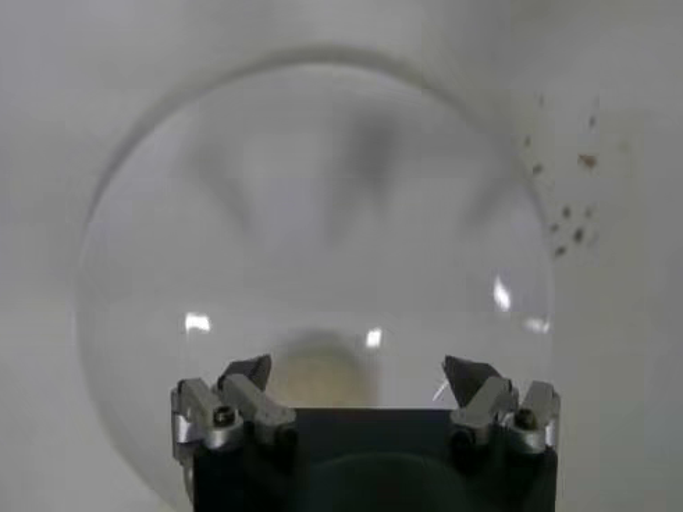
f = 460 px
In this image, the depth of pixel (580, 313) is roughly 356 millimeters.
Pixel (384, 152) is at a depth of 311 millimeters.
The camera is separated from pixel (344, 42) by 316 millimeters.
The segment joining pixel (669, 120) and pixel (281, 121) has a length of 299 millimeters.
